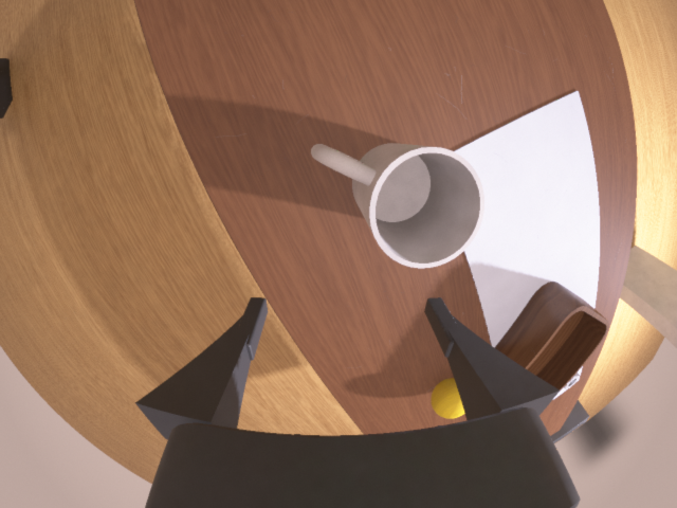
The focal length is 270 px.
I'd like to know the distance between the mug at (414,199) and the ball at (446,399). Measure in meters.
0.245m
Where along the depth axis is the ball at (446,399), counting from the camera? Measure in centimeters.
27.8cm
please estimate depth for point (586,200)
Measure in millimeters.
221mm
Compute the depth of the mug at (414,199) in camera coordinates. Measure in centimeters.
21.2cm
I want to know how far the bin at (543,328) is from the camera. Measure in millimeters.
237mm
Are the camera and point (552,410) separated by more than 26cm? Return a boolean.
true
